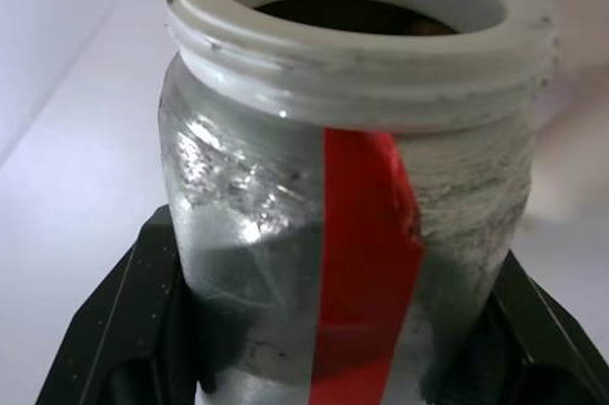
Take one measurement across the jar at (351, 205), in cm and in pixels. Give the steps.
Actual size: about 4.5 cm
Endpoints: (170, 205), (523, 205)
Size in pixels = 523 - 170 = 353 px
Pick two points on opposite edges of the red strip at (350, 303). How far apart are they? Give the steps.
Actual size: about 1.1 cm
Endpoints: (320, 301), (406, 308)
Size in pixels = sqrt((406 - 320)^2 + (308 - 301)^2) = 86 px
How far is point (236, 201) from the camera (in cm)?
5.8
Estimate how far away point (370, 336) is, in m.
0.06
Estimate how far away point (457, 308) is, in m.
0.06
